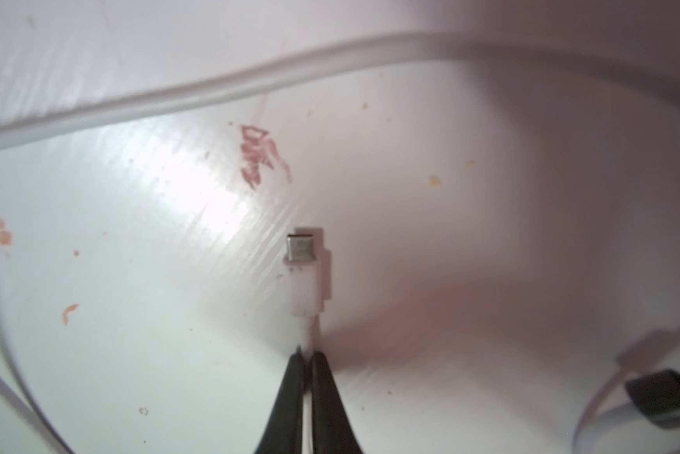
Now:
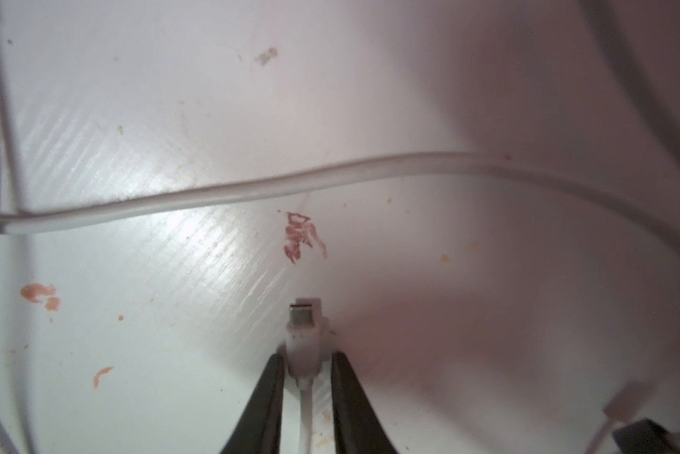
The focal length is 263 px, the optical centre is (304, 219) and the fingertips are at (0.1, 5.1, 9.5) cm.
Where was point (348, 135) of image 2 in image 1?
[307, 19]
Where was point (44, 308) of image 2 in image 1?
out of view
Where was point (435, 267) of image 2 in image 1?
[425, 192]
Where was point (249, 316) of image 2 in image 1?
[211, 251]
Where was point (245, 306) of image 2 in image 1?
[206, 240]
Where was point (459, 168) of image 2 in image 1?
[450, 54]
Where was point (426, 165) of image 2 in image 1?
[407, 49]
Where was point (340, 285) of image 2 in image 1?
[310, 215]
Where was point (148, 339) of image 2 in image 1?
[108, 276]
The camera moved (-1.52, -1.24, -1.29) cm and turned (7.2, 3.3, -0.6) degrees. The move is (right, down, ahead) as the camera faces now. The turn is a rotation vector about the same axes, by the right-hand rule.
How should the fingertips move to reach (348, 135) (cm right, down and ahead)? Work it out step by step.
Same point in image 1: (307, 19)
Lens distortion: small
With the camera's turn undone = (307, 19) rotated by (-7.2, -3.3, 0.6) degrees = (294, 67)
Shift in y = 67 - 135 = -68 px
Pixels from centre = 67 - 219 = -152 px
Depth = (focal length · move down - pixels from centre · move ahead) / shift = (263 · (-1.24) - (-152) · (-1.29)) / (-68) = (-326.12 - 196.08) / (-68) = -522.2 / (-68) = 7.7 cm
Right of the camera ≈ 1.3 cm
Down from the camera ≈ -2.3 cm
From the fingertips = (right, down, depth) - fingertips = (1.3, -2.3, 7.7) - (0.1, 5.1, 9.5) = (1.2, -7.4, -1.8) cm
Between the fingers? no
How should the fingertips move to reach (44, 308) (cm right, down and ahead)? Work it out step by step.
Same point in image 1: out of view, so can't triangulate
Estimated depth ≈ 9.3 cm
Right of the camera ≈ -9.2 cm
Down from the camera ≈ 2.9 cm
From the fingertips = (right, down, depth) - fingertips = (-9.2, 2.9, 9.3) - (0.1, 5.1, 9.5) = (-9.3, -2.2, -0.2) cm
Between the fingers? no
